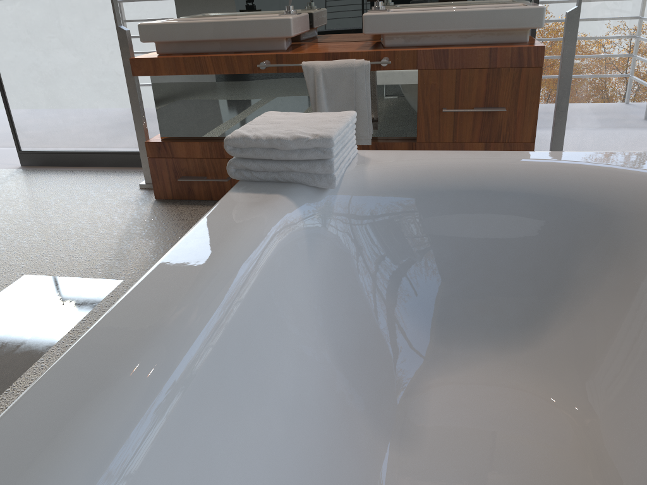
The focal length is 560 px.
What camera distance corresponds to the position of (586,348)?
4.54ft

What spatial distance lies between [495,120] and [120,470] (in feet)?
7.12

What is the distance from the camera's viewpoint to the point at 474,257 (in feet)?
5.10

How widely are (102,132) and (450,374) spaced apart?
321 inches

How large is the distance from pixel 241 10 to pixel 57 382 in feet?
8.33

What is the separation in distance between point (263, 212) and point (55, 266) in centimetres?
135

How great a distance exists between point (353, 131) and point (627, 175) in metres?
0.73

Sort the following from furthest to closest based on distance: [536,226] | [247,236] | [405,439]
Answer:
[536,226], [405,439], [247,236]

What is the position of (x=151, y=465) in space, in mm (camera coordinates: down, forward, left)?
(283, 693, 212)

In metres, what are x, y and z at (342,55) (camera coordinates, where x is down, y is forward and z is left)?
(-0.79, 2.44, -0.08)

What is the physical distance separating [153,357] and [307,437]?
398 mm

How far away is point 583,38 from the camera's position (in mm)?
8014

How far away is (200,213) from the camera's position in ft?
8.89

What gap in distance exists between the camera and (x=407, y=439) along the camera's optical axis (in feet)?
4.16

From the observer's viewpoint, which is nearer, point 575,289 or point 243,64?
point 575,289

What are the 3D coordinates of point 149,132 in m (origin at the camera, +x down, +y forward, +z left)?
(-1.50, 8.09, 2.51)

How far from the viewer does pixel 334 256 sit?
1.44 meters

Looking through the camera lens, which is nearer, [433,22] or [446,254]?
[446,254]

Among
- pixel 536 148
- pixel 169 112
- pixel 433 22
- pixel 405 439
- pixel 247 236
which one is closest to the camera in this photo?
pixel 247 236

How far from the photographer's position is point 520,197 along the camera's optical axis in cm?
150

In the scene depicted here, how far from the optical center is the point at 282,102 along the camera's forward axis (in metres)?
2.63

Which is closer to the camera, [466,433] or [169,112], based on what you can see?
[466,433]

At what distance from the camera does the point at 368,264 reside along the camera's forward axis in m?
1.51
